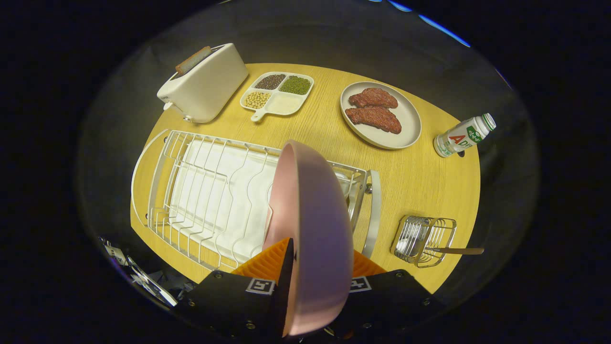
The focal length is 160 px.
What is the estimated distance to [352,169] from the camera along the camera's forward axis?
209mm

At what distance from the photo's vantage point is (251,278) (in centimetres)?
6.6

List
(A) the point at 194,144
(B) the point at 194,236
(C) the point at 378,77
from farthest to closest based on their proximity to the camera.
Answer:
1. (C) the point at 378,77
2. (A) the point at 194,144
3. (B) the point at 194,236

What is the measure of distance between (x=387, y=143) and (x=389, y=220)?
181mm

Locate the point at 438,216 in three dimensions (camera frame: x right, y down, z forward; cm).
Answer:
(29.6, 10.0, 26.1)

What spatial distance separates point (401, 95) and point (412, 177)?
24.5 cm

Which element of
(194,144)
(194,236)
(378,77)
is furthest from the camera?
(378,77)

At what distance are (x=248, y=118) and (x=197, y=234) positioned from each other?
0.323m

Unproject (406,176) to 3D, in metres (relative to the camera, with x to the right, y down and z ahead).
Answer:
(0.200, -0.005, 0.282)

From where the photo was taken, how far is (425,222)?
19.5 centimetres

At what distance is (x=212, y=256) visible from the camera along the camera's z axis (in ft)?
0.820

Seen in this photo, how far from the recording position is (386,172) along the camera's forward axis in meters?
0.283

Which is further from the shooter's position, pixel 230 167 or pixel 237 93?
pixel 237 93

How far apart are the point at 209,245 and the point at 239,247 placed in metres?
0.076

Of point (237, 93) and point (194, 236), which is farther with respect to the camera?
point (237, 93)

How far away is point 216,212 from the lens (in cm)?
26.6

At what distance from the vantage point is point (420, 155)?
0.291 meters

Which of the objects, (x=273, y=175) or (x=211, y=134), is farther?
(x=211, y=134)

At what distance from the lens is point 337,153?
0.293 m

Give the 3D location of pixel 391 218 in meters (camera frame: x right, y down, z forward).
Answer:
(0.156, 0.089, 0.265)

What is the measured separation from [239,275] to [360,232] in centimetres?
24.1

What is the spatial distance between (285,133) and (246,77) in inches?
10.71

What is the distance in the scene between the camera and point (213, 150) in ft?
0.964
